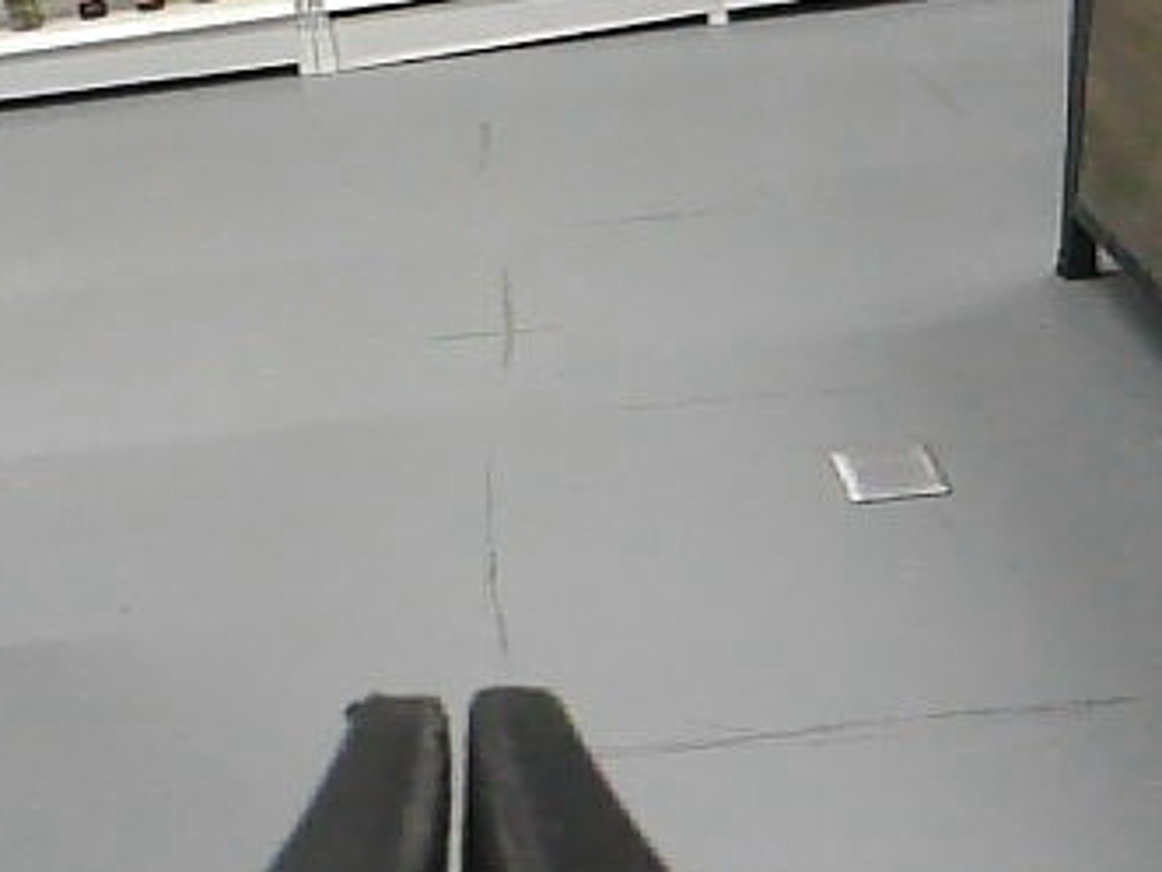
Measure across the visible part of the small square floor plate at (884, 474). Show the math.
True size ~ 11.5 cm
Edges: (839, 477), (940, 471)
Size in the image = sqrt((940 - 839)**2 + (477 - 471)**2) = 101 px
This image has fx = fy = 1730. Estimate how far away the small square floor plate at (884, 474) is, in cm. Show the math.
Depth = focal length * true size / size in the image = 1730 * 11.5 / 101 = 197.0 cm
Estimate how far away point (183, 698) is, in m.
1.789
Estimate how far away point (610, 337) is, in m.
2.461
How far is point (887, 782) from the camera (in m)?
1.540
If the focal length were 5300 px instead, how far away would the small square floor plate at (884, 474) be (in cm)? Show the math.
Depth = focal length * true size / size in the image = 5300 * 11.5 / 101 = 603.5 cm
